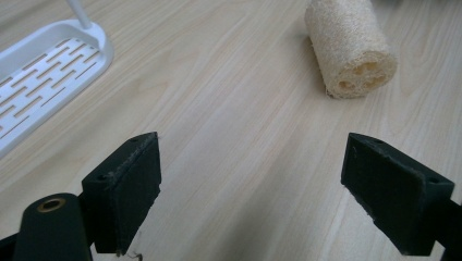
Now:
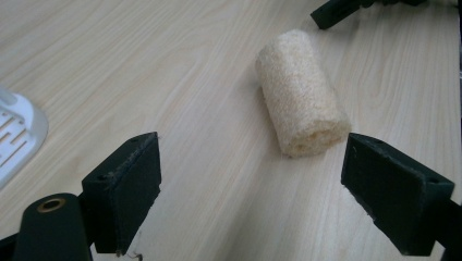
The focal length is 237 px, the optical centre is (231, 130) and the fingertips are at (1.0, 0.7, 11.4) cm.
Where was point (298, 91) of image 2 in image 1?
[350, 27]
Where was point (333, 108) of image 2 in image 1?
[383, 42]
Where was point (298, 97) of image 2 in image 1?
[349, 32]
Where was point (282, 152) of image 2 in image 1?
[326, 89]
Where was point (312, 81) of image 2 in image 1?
[364, 19]
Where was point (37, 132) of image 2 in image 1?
[107, 54]
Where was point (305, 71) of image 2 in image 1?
[358, 11]
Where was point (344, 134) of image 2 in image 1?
[389, 72]
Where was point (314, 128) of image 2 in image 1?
[363, 59]
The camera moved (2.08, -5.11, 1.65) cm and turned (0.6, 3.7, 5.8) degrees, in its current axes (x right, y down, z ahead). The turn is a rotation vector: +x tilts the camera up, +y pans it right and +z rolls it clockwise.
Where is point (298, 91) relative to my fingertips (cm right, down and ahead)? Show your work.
In image 1: (350, 27)
Lens distortion: small
With the camera's turn undone = (350, 27) rotated by (-0.6, -3.7, -5.8) degrees = (321, 22)
Shift in y = 22 - 91 = -69 px
Pixels from centre = 22 - 130 = -108 px
Depth = (focal length * move down - pixels from centre * move ahead) / shift = (237 * (-5.11) - (-108) * 1.65) / (-69) = (-1211.07 - (-178.2)) / (-69) = -1032.87 / (-69) = 15.0 cm
Right of the camera = (x - centre x) * depth / focal length = (298 - 231) * 15.0 / 237 = 4.2 cm
Down from the camera = (y - centre y) * depth / focal length = (91 - 130) * 15.0 / 237 = -2.5 cm
Offset = (right, down, depth) - fingertips = (4.2, -2.5, 15.0) - (1.0, 0.7, 11.4) = (3.2, -3.2, 3.6) cm
Between the fingers? no
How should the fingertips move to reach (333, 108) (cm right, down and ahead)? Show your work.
In image 1: (383, 42)
Lens distortion: small
With the camera's turn undone = (383, 42) rotated by (-0.6, -3.7, -5.8) degrees = (353, 34)
Shift in y = 34 - 108 = -74 px
Pixels from centre = 34 - 130 = -96 px
Depth = (focal length * move down - pixels from centre * move ahead) / shift = (237 * (-5.11) - (-96) * 1.65) / (-74) = (-1211.07 - (-158.4)) / (-74) = -1052.67 / (-74) = 14.2 cm
Right of the camera = (x - centre x) * depth / focal length = (333 - 231) * 14.2 / 237 = 6.1 cm
Down from the camera = (y - centre y) * depth / focal length = (108 - 130) * 14.2 / 237 = -1.3 cm
Offset = (right, down, depth) - fingertips = (6.1, -1.3, 14.2) - (1.0, 0.7, 11.4) = (5.1, -2.0, 2.8) cm
Between the fingers? no
